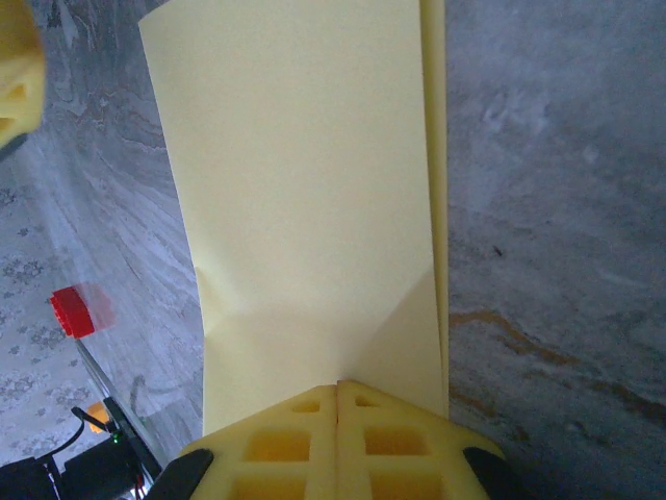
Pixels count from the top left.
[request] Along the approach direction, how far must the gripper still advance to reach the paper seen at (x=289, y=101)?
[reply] 0.4 inches
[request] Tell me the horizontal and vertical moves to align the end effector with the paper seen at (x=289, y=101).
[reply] Left 0.4 inches, up 2.5 inches
